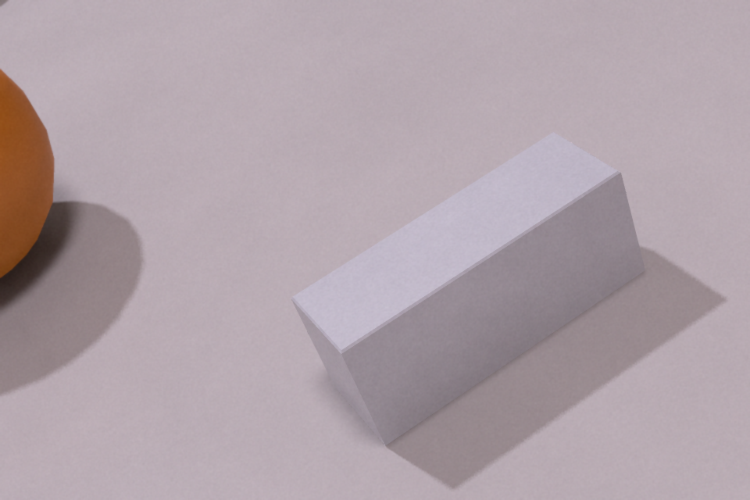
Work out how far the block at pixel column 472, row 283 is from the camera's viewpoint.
roughly 24.9 cm
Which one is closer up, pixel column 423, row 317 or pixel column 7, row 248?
pixel column 423, row 317
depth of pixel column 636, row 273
roughly 27.2 cm
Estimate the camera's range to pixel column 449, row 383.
roughly 25.8 cm
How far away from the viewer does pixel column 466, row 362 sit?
roughly 25.8 cm
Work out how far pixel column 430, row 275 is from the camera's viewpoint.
roughly 24.9 cm
